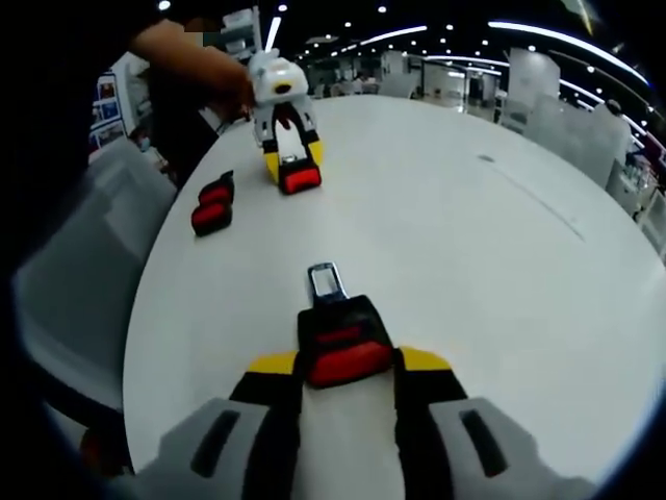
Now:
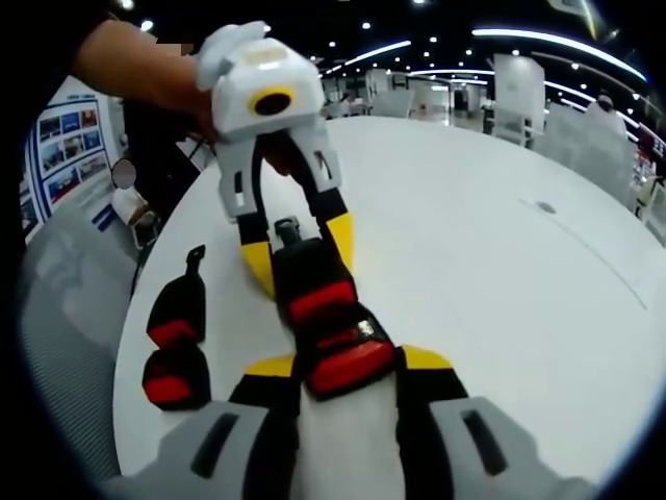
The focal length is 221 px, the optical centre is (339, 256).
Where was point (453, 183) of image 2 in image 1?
[411, 141]
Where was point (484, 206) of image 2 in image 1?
[427, 153]
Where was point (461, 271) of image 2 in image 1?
[386, 177]
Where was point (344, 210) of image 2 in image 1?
[318, 142]
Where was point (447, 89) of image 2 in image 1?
[464, 76]
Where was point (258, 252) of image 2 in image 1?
[271, 159]
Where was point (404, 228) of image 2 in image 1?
[360, 160]
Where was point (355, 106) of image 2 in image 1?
[368, 85]
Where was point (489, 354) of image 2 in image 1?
[388, 207]
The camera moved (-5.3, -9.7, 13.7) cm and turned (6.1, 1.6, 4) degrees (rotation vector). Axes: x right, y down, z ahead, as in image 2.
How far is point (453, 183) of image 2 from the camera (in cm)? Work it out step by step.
Same point in image 1: (411, 141)
Lens distortion: too large to triangulate
Estimated depth ≈ 30.8 cm
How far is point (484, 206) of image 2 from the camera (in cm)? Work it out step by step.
Same point in image 1: (427, 153)
Lens distortion: too large to triangulate
Estimated depth ≈ 24.8 cm
